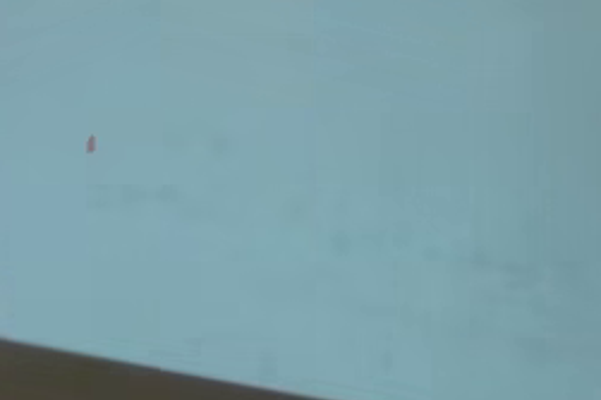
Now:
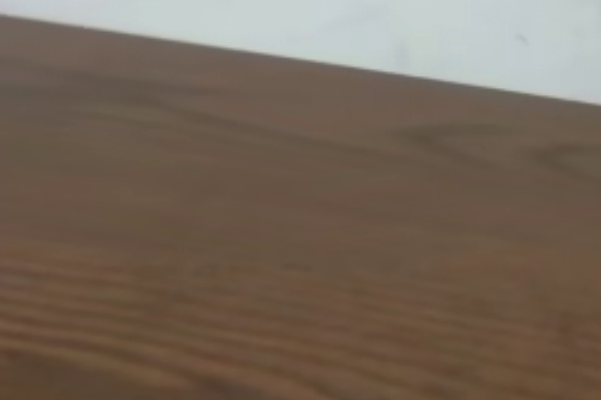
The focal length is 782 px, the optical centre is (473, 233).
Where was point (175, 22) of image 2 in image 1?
[39, 326]
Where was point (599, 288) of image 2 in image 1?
out of view
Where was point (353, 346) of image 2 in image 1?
out of view
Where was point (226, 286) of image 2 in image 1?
out of view
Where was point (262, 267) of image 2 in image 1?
out of view
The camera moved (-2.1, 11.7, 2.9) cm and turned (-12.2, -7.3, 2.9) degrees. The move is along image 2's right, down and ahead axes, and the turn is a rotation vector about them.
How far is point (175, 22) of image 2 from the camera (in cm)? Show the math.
Same point in image 1: (39, 326)
Lens distortion: small
Without the rotation = (39, 326) rotated by (12.2, 7.3, -2.9) degrees = (164, 176)
Parallax in y = 176 − 22 = 154 px
Pixels from centre = 176 − 233 = -57 px
Depth = (focal length × move down − pixels from centre × move ahead) / parallax = (782 × 11.7 − (-57) × 2.9) / 154 = (9149.4 − (-165.3)) / 154 = 9314.7 / 154 = 60.5 cm
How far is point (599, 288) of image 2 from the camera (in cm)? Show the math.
Same point in image 1: out of view, so can't triangulate
Estimated depth ≈ 41.1 cm
